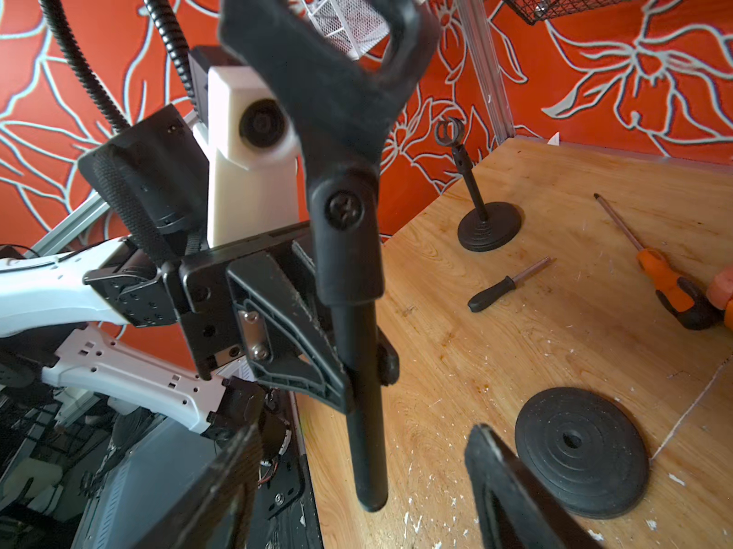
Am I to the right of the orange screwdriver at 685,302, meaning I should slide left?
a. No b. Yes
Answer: a.
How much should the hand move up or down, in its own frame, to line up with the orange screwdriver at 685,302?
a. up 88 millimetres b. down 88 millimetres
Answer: b.
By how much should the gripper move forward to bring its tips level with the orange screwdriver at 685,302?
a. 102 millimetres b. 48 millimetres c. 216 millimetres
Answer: c.
